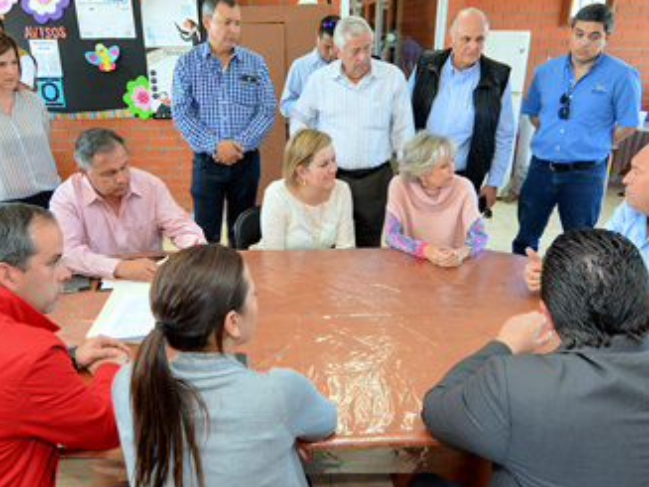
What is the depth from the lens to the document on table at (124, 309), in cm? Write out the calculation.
Edge pixels: (91, 324), (154, 324)
Real size across the view ≈ 20.3 cm
Apparent size = 154 − 91 = 63 px
Focal length ≈ 530 px
Depth = focal length × real size / apparent size = 530 × 20.3 / 63 = 170.8 cm
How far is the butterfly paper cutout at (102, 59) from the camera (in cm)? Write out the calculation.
Edge pixels: (84, 55), (119, 55)
Real size across the view ≈ 28.7 cm
Apparent size = 119 − 84 = 35 px
Depth = focal length × real size / apparent size = 530 × 28.7 / 35 = 434.6 cm
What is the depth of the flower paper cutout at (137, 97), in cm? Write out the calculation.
Edge pixels: (142, 75), (142, 119)
Real size across the view ≈ 36.6 cm
Apparent size = 119 − 75 = 44 px
Depth = focal length × real size / apparent size = 530 × 36.6 / 44 = 440.9 cm
